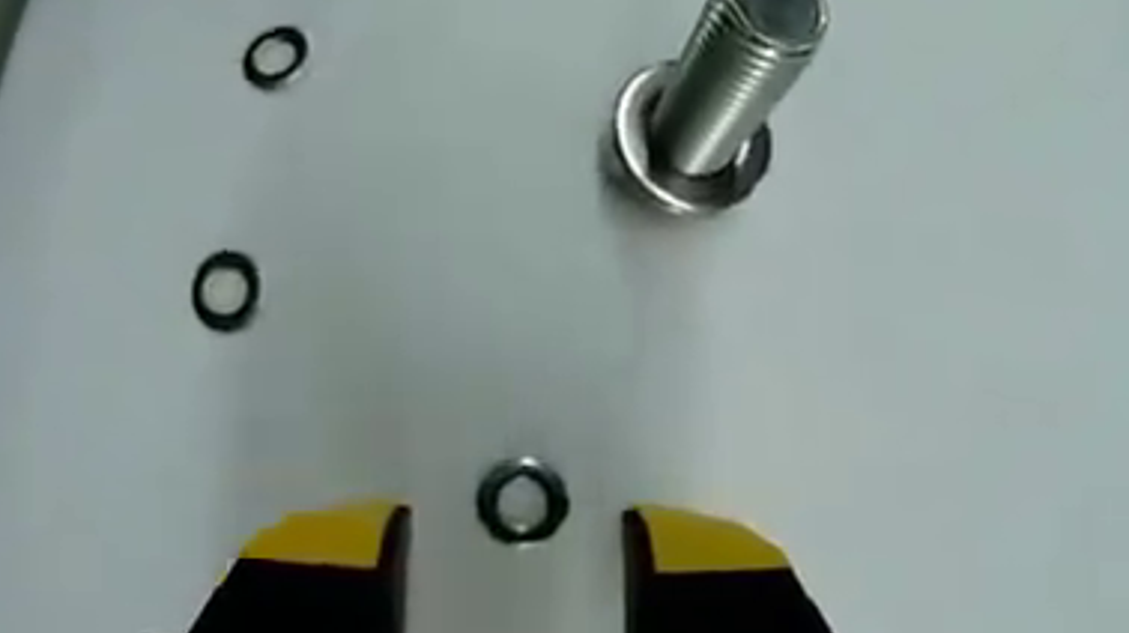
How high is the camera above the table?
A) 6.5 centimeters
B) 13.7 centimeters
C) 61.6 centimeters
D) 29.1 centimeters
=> B) 13.7 centimeters
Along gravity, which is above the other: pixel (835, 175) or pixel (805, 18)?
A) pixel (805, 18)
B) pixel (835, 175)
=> A) pixel (805, 18)
